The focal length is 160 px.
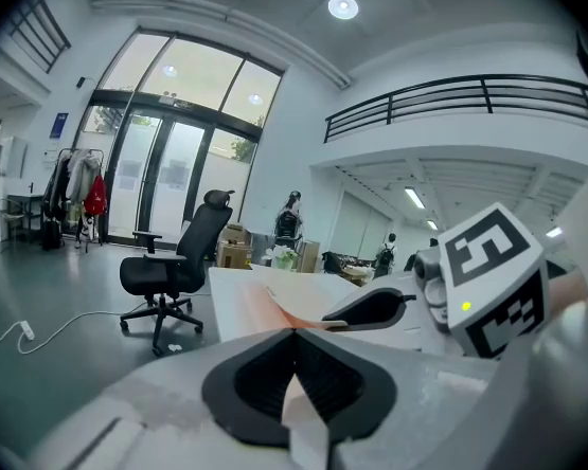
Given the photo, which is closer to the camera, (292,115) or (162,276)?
(162,276)

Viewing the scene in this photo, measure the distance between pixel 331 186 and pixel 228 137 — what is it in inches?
95.44

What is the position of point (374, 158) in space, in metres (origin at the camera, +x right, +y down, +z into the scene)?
(1.276, -1.235, 2.289)

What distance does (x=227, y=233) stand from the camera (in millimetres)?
2426

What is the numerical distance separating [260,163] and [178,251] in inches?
87.94

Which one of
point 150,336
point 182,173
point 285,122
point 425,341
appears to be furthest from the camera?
point 285,122

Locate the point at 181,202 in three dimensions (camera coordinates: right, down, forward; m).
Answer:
(-1.961, -0.598, 2.438)

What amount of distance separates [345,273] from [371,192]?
8.343 ft

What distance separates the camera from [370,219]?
15.667 ft

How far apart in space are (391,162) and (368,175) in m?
0.909

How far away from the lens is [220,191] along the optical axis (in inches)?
48.47

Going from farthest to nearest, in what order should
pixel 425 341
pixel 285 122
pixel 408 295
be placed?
pixel 285 122 → pixel 408 295 → pixel 425 341

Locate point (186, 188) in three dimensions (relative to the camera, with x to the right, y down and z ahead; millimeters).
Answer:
(-1860, -837, 2441)

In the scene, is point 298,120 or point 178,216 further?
point 298,120

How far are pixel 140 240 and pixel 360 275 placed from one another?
190.08 inches

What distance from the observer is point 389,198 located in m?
4.413

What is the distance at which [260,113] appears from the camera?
108.70 inches

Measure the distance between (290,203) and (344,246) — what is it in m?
2.655

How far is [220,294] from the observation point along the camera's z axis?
393 millimetres

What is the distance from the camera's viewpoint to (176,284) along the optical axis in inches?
30.87

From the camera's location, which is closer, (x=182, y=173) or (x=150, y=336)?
(x=150, y=336)

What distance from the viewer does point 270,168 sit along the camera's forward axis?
2.913 metres

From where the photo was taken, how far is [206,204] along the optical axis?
4.177 feet
